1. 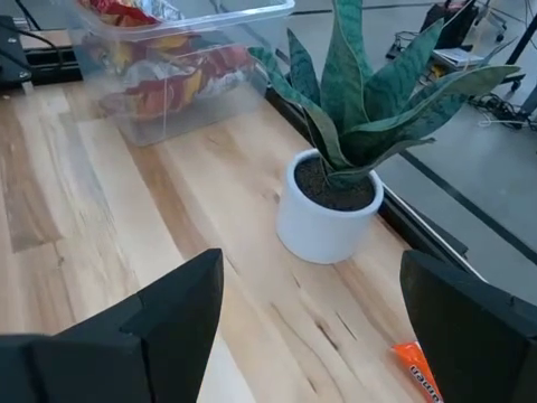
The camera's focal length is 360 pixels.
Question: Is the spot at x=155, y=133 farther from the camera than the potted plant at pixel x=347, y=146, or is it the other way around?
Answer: the spot at x=155, y=133

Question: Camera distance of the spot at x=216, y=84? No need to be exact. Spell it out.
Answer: forty-eight centimetres

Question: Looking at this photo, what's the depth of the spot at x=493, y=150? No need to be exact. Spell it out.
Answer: two hundred twenty centimetres

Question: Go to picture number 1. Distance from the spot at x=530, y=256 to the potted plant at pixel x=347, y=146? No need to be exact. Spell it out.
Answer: one hundred seventy-five centimetres

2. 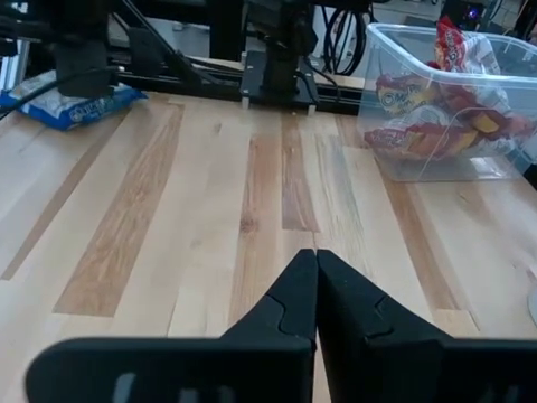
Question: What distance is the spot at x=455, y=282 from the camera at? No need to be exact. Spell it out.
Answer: thirty-six centimetres

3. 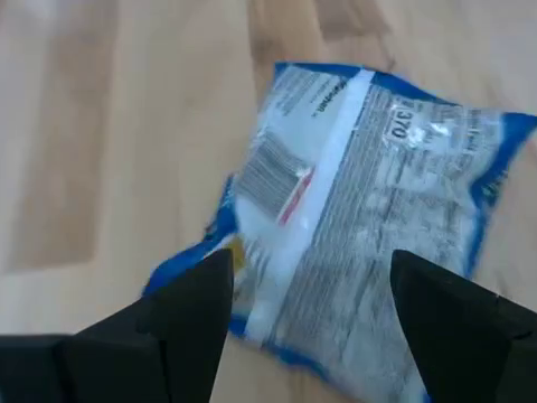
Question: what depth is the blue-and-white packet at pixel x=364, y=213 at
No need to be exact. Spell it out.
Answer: fourteen centimetres

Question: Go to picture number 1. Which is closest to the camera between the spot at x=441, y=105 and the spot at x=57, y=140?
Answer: the spot at x=441, y=105

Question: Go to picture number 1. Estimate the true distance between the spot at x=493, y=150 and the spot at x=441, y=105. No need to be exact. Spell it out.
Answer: two hundred thirty-three centimetres

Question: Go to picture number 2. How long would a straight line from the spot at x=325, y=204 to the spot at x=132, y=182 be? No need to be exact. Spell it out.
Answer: twenty-two centimetres

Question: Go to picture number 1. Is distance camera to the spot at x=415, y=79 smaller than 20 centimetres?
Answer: no

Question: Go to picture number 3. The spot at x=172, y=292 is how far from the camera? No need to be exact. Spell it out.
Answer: eight centimetres

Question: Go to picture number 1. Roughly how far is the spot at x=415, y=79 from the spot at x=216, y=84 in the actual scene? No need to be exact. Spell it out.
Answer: twenty-eight centimetres

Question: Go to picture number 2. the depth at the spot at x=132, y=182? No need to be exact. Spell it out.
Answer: forty-two centimetres

